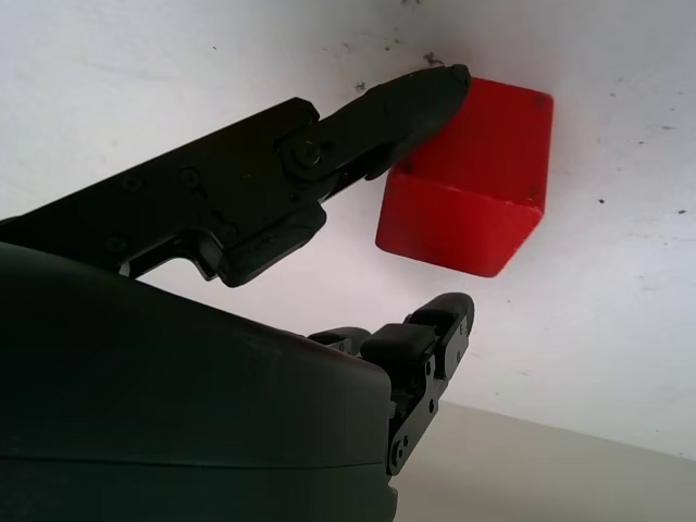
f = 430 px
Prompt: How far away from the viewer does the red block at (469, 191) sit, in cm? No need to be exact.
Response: 12 centimetres from the camera.

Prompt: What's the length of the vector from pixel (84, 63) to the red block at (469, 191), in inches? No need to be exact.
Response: 7 inches

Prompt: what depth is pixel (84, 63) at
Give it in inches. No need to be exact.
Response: Approximately 7 inches.

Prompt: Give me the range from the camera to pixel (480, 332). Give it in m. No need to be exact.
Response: The camera is 0.34 metres from pixel (480, 332).

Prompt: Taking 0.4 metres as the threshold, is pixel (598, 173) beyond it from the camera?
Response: No

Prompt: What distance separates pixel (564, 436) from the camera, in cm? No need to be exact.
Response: Roughly 55 centimetres.

